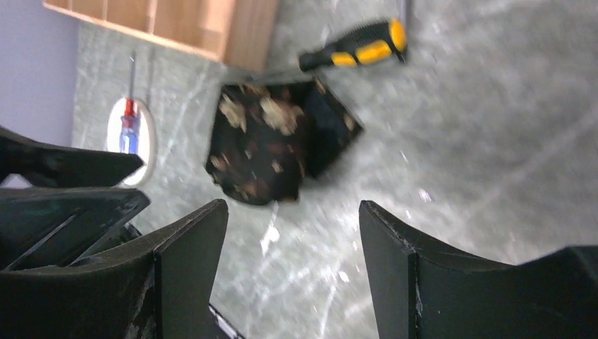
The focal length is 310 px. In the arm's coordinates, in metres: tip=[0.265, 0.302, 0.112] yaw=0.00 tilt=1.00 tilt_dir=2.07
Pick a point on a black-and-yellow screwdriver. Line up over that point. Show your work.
Black-and-yellow screwdriver: at (374, 42)
Spot straight below the gripper: (378, 188)
Gap right in the picture ≈ 0.011 m
Gap up in the picture ≈ 0.098 m
Picture right, in the arm's axes = (cos(yaw), sin(yaw)) = (cos(0.00), sin(0.00)) = (1.000, 0.000)
Picture up, in the arm's axes = (-sin(yaw), cos(yaw)) = (0.000, 1.000)
Move = gap right * picture right + gap up * picture up = 0.011 * (1.000, 0.000) + 0.098 * (0.000, 1.000) = (0.011, 0.098) m
Target = tip + move = (0.265, 0.302) + (0.011, 0.098) = (0.276, 0.400) m
Distance to move = sqrt(0.011^2 + 0.098^2) = 0.099 m
Lined up before moving (within 0.02 m)? 0.099 >= 0.02, so no
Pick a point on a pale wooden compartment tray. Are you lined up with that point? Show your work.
Pale wooden compartment tray: at (187, 33)
Spot straight below the gripper: (378, 188)
Gap right in the picture ≈ -0.209 m
Gap up in the picture ≈ 0.158 m
Picture right, in the arm's axes = (cos(yaw), sin(yaw)) = (cos(0.00), sin(0.00)) = (1.000, 0.000)
Picture up, in the arm's axes = (-sin(yaw), cos(yaw)) = (0.000, 1.000)
Move = gap right * picture right + gap up * picture up = -0.209 * (1.000, 0.000) + 0.158 * (0.000, 1.000) = (-0.209, 0.158) m
Target = tip + move = (0.265, 0.302) + (-0.209, 0.158) = (0.056, 0.460) m
Distance to move = sqrt((-0.209)^2 + 0.158^2) = 0.262 m
Lined up (within 0.02 m)? 0.262 >= 0.02, so no
